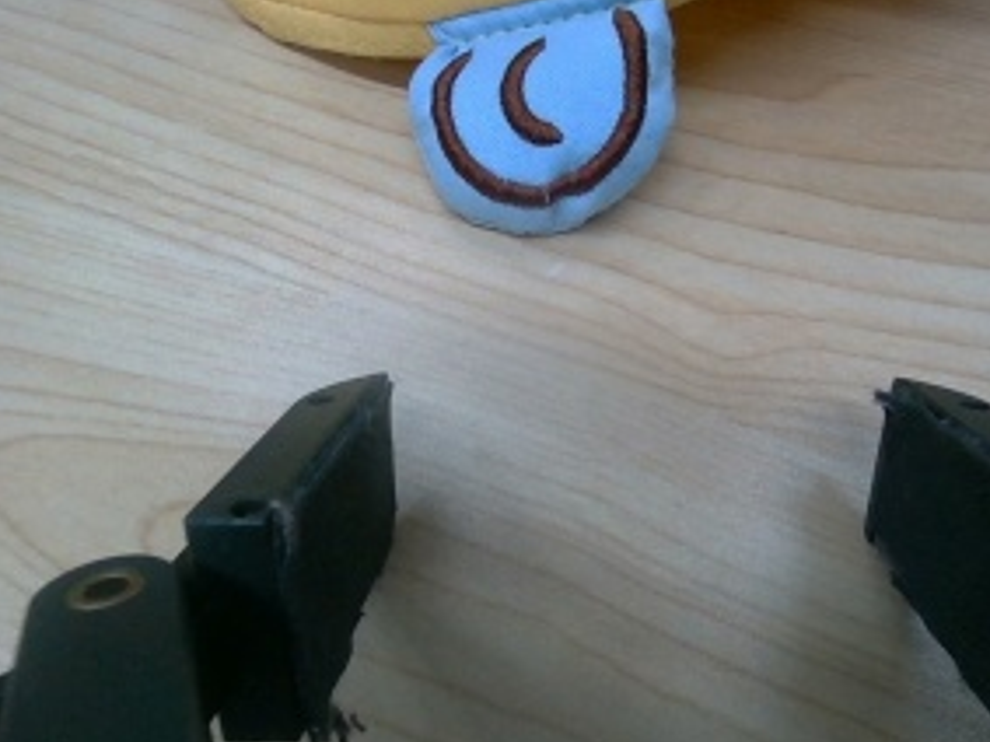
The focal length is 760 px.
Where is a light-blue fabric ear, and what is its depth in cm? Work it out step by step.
Pixel: (540, 85)
Endpoints: (422, 145), (670, 84)
Apparent span = √((670 − 422)² + (145 − 84)²) = 255 px
Actual span ≈ 4.1 cm
Distance = focal length × actual span / apparent span = 760 × 4.1 / 255 = 12.2 cm
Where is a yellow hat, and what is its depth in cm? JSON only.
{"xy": [341, 15], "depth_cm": 14.0}
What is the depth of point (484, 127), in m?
0.121
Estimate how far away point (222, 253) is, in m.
0.131
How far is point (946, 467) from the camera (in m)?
0.078
